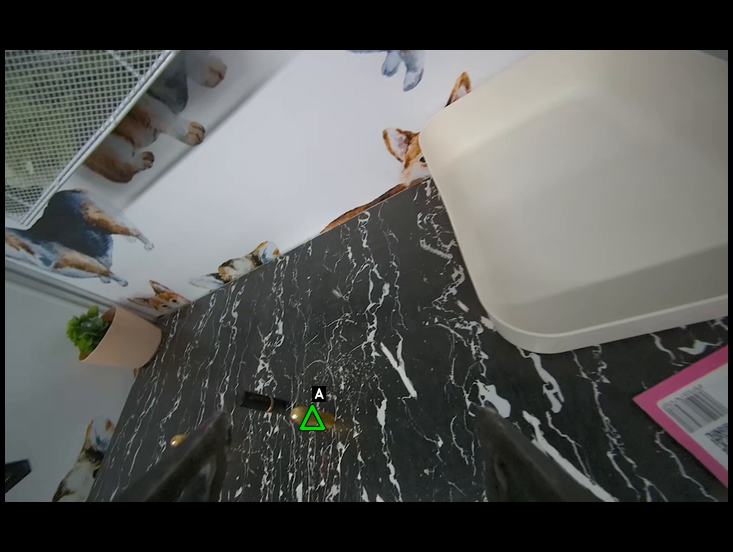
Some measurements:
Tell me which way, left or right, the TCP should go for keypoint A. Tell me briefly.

To line up with keypoint A, the gripper must shift left.

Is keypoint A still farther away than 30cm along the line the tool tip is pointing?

no

